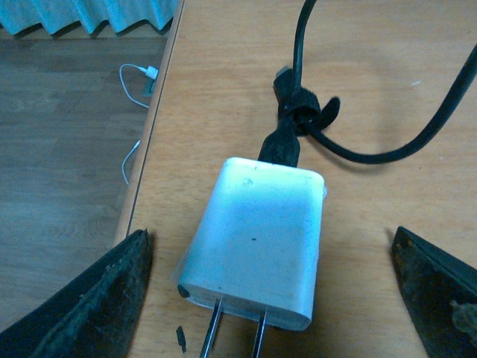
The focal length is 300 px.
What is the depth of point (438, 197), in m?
0.122
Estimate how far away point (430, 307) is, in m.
0.081
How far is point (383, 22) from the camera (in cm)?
20.9
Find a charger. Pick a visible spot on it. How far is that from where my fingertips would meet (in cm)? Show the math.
Where the fingertips would meet: at (264, 245), depth ≈ 10.2 cm
Charger: at (250, 262), depth ≈ 8.4 cm
Ahead = object depth - fingertip depth = 8.4 - 10.2 = -1.8 cm
Right of the fingertips ≈ -0.5 cm
Down from the fingertips ≈ 0.1 cm
Total distance = √(ahead² + right² + down²) = √((-1.8)² + (-0.5)² + 0.1²) = 1.9 cm
